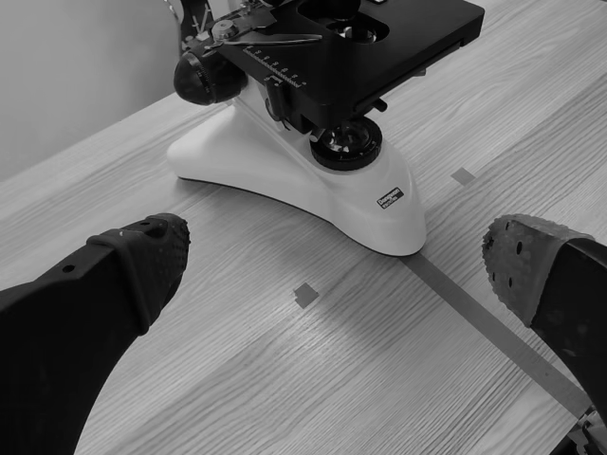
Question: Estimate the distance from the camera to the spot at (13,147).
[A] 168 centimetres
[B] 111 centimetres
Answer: [B] 111 centimetres

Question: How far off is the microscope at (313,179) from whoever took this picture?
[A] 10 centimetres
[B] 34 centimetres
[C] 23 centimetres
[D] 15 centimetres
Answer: [B] 34 centimetres

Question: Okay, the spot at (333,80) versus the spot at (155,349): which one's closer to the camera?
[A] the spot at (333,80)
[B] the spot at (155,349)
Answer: [A] the spot at (333,80)

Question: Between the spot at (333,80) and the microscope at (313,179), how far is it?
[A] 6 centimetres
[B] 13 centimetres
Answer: [B] 13 centimetres

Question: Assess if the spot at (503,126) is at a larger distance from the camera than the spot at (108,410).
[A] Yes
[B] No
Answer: [A] Yes

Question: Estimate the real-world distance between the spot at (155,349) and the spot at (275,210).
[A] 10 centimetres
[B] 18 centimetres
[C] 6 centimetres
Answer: [B] 18 centimetres

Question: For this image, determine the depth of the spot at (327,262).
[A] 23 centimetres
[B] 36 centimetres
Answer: [B] 36 centimetres

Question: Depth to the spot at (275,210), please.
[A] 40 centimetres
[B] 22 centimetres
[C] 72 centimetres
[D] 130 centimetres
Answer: [A] 40 centimetres

